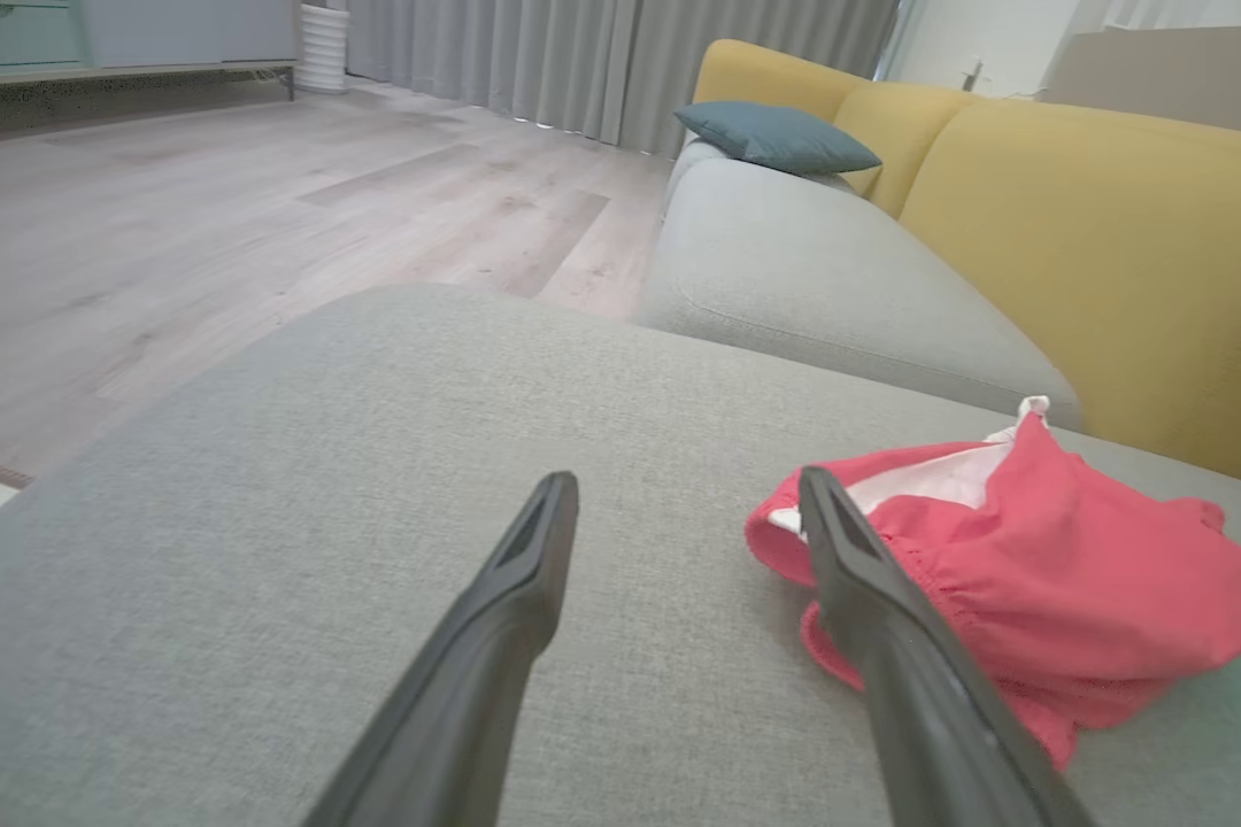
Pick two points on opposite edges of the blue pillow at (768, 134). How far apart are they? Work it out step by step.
Physical span ≈ 64.6 cm
Endpoints: (679, 111), (880, 164)
Span in the image = √((880 − 679)² + (164 − 111)²) = 208 px
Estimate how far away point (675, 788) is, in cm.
17.4
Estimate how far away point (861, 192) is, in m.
1.853
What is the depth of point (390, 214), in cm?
156.2
